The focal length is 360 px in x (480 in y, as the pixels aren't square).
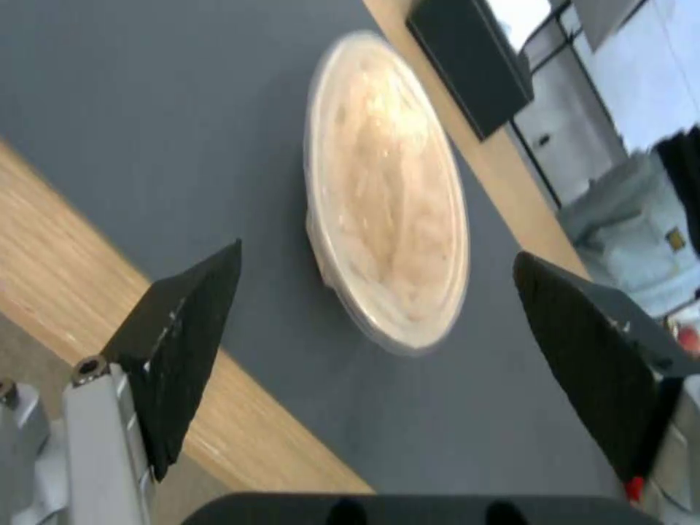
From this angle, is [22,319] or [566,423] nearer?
[22,319]

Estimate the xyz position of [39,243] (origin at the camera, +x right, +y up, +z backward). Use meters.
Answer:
(-0.148, 0.008, -0.167)

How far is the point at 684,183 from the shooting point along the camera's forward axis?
101.5 centimetres

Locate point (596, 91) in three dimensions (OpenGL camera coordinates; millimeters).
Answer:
(1725, 910, -2449)

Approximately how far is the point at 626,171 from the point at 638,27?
64.93 inches

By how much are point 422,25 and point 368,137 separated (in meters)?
0.297

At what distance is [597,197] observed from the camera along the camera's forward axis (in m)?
1.203

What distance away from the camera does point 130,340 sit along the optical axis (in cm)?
8.3

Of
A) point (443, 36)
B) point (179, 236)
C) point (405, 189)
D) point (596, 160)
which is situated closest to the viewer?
point (179, 236)

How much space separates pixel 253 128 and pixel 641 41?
2.913 metres

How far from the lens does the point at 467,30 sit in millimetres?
501

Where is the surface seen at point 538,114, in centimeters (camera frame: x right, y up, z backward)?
(151.2, 90.0, -281.0)

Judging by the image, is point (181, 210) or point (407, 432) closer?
point (181, 210)

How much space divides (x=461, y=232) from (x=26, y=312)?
272mm

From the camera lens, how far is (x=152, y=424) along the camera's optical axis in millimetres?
80

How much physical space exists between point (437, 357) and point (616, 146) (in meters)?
3.173

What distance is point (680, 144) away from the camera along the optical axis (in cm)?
107.0

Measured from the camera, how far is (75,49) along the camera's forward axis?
20.0 cm

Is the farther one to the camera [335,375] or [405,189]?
[405,189]

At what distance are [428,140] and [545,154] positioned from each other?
3093 mm

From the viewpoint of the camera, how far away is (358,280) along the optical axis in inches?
7.70

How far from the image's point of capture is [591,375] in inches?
3.63

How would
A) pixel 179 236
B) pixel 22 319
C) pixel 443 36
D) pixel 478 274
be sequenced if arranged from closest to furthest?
1. pixel 22 319
2. pixel 179 236
3. pixel 478 274
4. pixel 443 36
